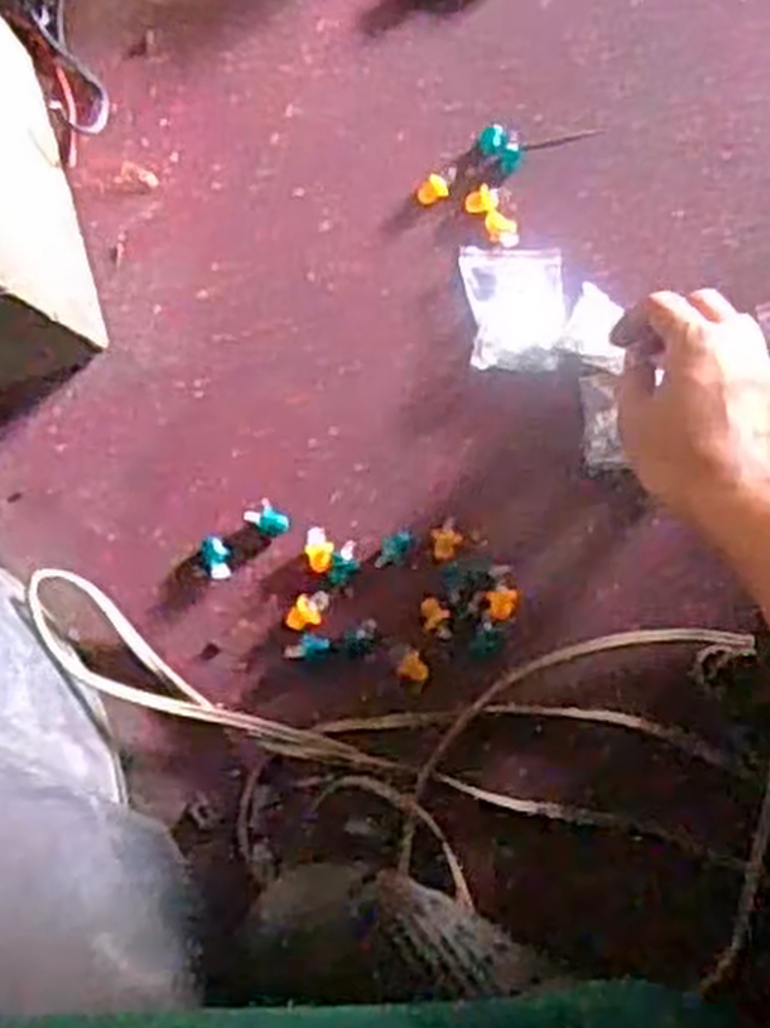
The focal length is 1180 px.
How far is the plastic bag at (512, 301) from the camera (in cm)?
67.8
